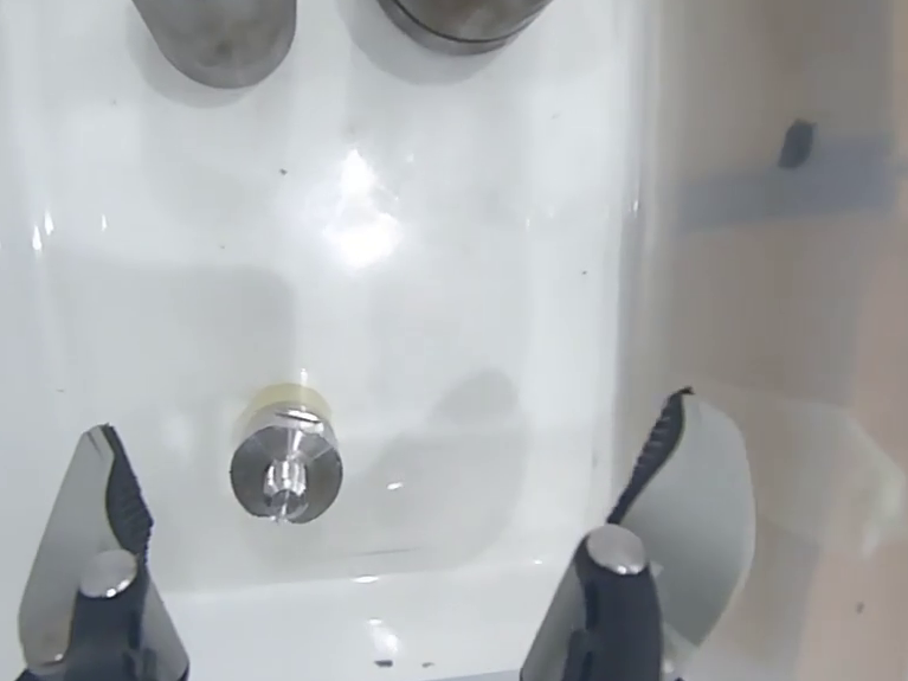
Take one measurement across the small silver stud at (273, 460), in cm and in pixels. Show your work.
Actual span: about 2.5 cm
Edges: (231, 457), (342, 467)
Span in the image = sqrt((342 - 231)^2 + (467 - 457)^2) = 111 px
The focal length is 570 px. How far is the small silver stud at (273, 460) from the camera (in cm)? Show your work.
Distance = focal length * actual span / span in the image = 570 * 2.5 / 111 = 12.8 cm
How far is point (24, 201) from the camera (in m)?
0.15
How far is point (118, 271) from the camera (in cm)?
15.7
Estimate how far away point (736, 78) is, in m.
0.12
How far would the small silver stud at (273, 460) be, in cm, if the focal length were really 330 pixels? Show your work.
Distance = focal length * actual span / span in the image = 330 * 2.5 / 111 = 7.4 cm
